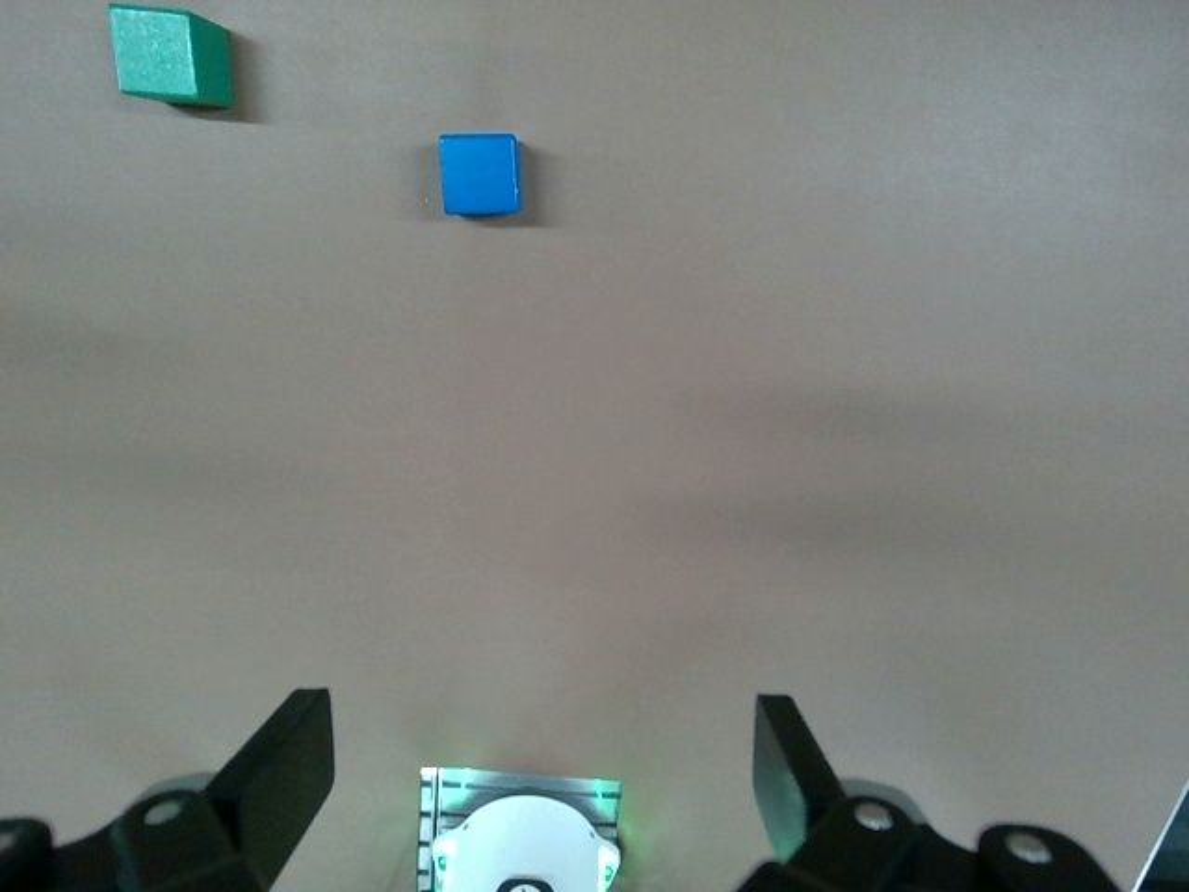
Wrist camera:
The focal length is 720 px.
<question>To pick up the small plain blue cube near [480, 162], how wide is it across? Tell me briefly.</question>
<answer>The true width of the small plain blue cube near [480, 162] is 2.0 inches.</answer>
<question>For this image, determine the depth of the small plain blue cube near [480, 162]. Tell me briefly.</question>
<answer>Measured from the camera, the small plain blue cube near [480, 162] is 18.2 inches away.</answer>
